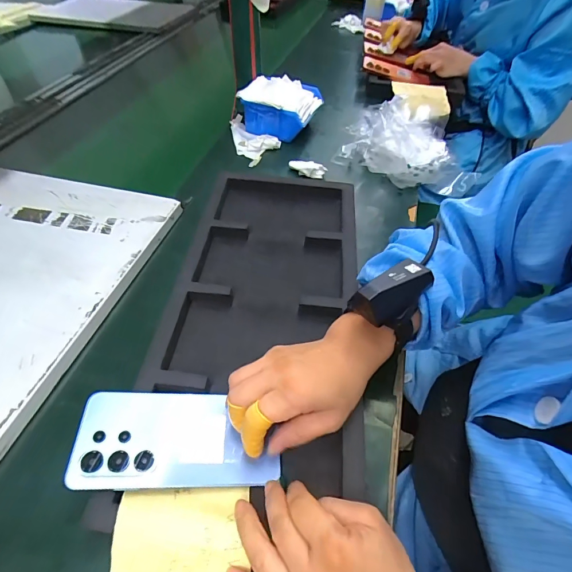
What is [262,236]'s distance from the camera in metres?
0.51

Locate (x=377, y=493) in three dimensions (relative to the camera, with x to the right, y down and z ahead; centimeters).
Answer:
(8.2, 18.5, 31.8)

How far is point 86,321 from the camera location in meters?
0.40

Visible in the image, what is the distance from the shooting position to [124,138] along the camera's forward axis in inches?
47.05

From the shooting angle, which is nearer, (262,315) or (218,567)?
(218,567)

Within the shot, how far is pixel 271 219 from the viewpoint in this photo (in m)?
0.53

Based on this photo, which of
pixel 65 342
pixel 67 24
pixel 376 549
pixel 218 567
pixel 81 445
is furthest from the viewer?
pixel 67 24

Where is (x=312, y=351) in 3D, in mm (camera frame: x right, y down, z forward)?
(23, 57, 310)

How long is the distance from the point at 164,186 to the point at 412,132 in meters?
1.02

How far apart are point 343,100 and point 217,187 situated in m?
0.47

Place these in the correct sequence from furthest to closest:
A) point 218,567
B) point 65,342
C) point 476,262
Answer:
point 65,342
point 476,262
point 218,567

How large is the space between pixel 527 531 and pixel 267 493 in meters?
0.18

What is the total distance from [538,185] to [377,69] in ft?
2.44

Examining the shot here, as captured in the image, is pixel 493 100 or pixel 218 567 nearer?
pixel 218 567

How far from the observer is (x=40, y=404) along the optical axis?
1.139 ft

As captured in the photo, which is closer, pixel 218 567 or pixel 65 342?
pixel 218 567

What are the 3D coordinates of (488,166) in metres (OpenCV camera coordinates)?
(0.571, -0.337, 1.000)

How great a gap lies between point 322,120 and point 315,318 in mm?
510

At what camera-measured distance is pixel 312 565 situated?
0.725ft

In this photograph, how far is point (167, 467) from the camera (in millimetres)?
295

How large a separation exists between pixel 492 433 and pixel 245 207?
419mm

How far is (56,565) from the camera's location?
279mm

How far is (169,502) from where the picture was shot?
11.17 inches
